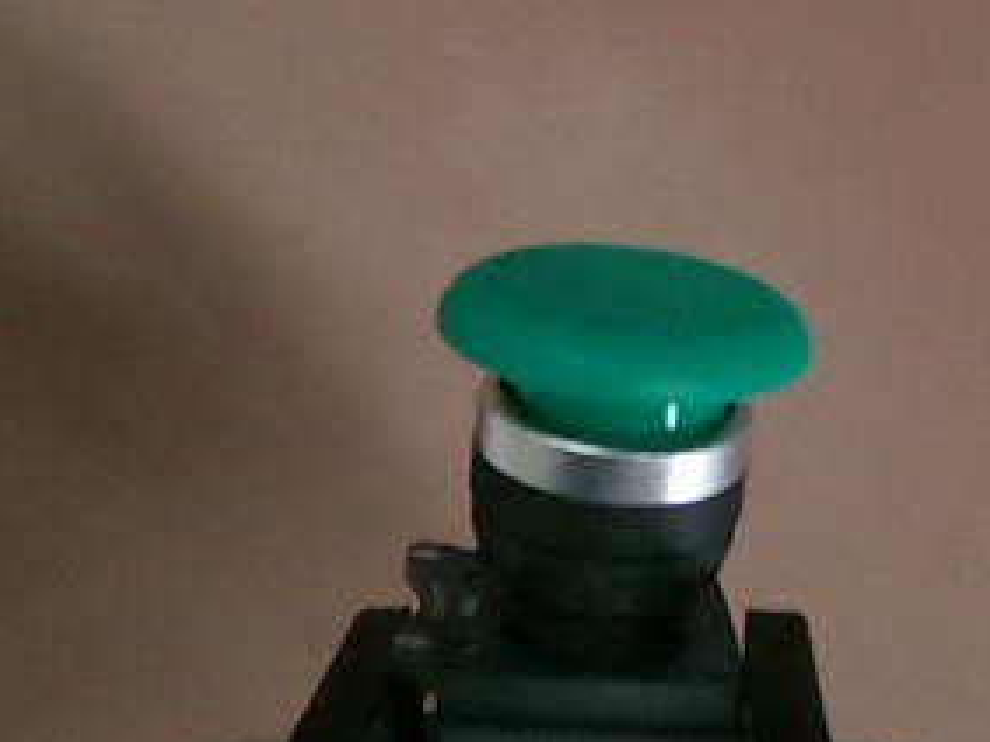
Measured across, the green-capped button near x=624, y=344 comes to 3.7 centimeters.
